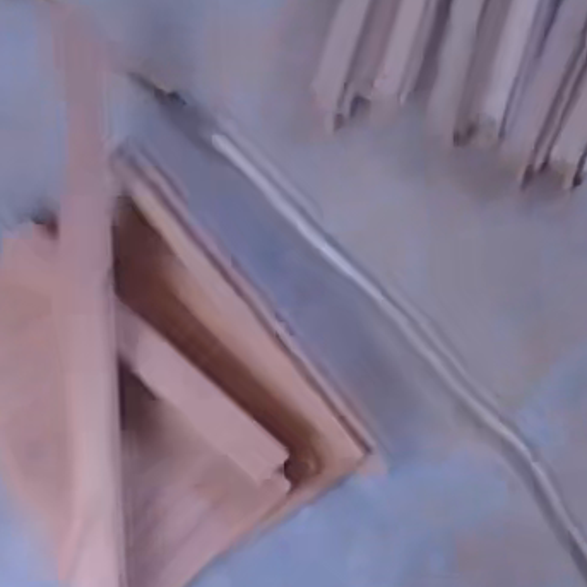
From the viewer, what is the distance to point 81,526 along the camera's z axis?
1277mm

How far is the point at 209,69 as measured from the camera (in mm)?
1488

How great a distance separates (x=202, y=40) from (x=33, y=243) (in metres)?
0.369

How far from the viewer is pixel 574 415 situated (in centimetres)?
133.4

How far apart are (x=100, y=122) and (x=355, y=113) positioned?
0.329 metres

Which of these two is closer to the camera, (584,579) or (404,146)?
(584,579)

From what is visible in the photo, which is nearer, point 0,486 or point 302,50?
point 0,486

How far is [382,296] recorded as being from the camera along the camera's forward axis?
1384 millimetres

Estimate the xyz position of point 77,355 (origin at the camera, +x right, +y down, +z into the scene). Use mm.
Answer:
(-258, 76, 1315)

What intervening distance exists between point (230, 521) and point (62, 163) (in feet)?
1.629

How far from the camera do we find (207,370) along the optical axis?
1348mm

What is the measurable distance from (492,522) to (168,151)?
63.9cm

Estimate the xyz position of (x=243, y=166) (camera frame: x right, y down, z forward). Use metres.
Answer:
(-0.064, -0.167, 1.452)

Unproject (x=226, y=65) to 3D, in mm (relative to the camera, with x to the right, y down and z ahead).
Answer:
(-87, -305, 1487)

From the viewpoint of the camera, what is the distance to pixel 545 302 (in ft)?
4.458

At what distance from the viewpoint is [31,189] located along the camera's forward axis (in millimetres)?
1408

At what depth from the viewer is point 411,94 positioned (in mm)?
1421

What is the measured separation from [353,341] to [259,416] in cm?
15.4

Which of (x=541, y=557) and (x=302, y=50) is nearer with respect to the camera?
(x=541, y=557)

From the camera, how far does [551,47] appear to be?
4.673 ft

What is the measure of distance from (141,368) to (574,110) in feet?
2.147
